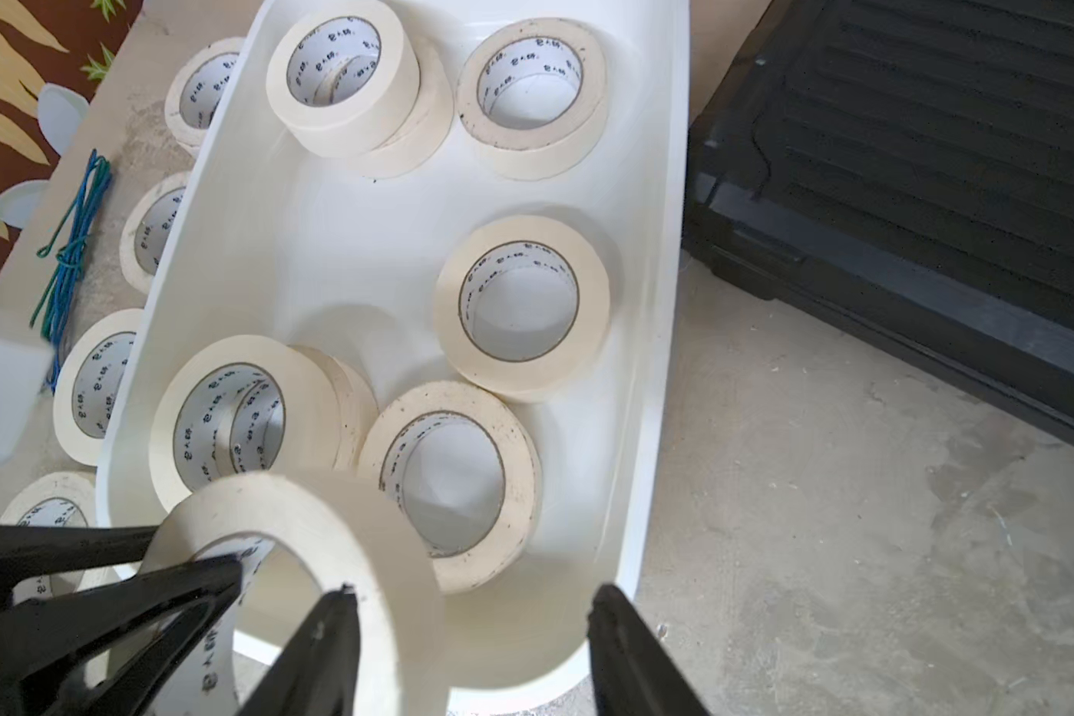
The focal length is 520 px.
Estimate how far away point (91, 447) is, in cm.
39.5
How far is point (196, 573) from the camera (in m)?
0.17
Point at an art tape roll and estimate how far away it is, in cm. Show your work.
Pixel: (533, 79)
Endpoints: (501, 29), (574, 164)
Span in the image = √((574 − 501)² + (164 − 29)²) = 153 px
Actual span ≈ 12.0 cm
Distance = focal length × actual span ÷ span in the image = 520 × 12.0 ÷ 153 = 40.8 cm
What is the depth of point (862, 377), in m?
0.31
